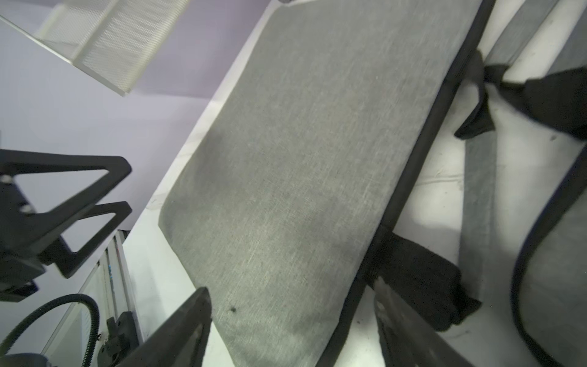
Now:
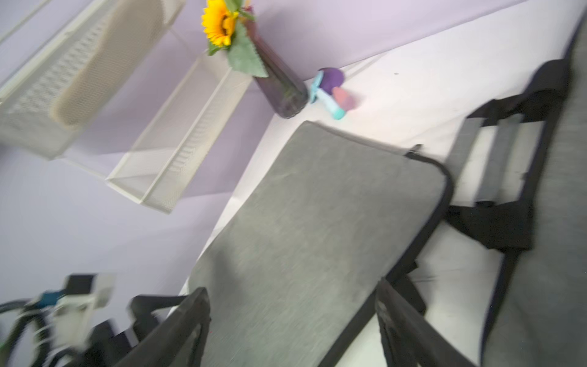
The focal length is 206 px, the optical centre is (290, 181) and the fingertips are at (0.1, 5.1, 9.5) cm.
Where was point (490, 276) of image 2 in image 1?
[552, 173]
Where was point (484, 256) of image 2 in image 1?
[547, 148]
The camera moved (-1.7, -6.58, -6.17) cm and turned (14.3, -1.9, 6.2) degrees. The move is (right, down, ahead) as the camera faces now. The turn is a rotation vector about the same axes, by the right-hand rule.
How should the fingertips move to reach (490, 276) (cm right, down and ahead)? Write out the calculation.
In image 1: (552, 173)
Lens distortion: small
Without the rotation = (552, 173) rotated by (-14.3, 1.9, -6.2) degrees = (572, 195)
Parallax in x = 572 - 490 = 82 px
Pixels from centre = 572 - 290 = 282 px
Depth = (focal length * move right - pixels from centre * move ahead) / parallax = (206 * (-1.7) - 282 * (-6.17)) / 82 = (-350.2 - (-1739.94)) / 82 = 1389.74 / 82 = 16.9 cm
Right of the camera ~ 16.5 cm
Down from the camera ~ 7.3 cm
From the fingertips = (right, down, depth) - fingertips = (16.5, 7.3, 16.9) - (0.1, 5.1, 9.5) = (16.4, 2.2, 7.4) cm
Between the fingers? no
